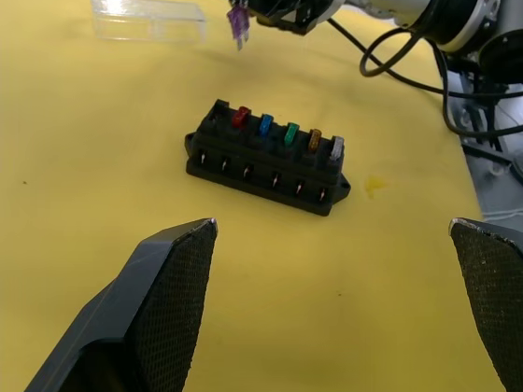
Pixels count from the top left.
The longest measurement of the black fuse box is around 0.106 meters.
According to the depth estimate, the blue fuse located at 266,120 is 0.235 meters from the camera.
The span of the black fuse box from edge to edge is 0.049 meters.
